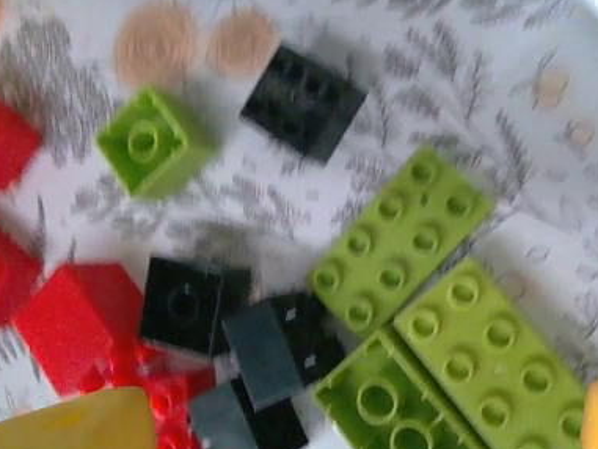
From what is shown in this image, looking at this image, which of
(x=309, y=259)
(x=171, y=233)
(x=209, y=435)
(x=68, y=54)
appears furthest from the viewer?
(x=68, y=54)

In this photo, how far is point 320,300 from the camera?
0.21 meters

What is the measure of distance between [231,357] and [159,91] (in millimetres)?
103

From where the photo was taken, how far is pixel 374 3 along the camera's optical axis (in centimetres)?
22.1

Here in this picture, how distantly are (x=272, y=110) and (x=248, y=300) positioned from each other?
0.07m

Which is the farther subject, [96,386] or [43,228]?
[43,228]

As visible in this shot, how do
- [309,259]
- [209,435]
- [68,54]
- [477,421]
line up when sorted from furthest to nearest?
[68,54] > [309,259] > [209,435] > [477,421]

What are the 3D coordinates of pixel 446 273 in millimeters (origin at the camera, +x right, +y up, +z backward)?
(50, -16, -204)

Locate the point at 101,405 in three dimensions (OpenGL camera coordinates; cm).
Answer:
(-2.6, -2.4, -8.7)

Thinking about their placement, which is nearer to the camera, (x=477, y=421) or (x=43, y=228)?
(x=477, y=421)

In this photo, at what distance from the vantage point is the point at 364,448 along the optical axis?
0.19 m

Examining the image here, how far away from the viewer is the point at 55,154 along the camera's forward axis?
0.914 feet

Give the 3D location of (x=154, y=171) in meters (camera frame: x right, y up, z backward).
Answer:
(-0.054, 0.020, -0.236)

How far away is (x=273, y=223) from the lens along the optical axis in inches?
9.20

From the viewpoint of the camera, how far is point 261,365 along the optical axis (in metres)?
0.20

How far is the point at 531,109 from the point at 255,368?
0.405ft

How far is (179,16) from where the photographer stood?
25.6 cm

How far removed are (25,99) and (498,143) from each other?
0.21 m

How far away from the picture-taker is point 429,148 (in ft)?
0.68

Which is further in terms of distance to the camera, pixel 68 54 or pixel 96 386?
pixel 68 54

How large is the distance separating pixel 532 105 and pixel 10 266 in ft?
0.70

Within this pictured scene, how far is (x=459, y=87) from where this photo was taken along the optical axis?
0.21 metres

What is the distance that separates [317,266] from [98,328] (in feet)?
0.26
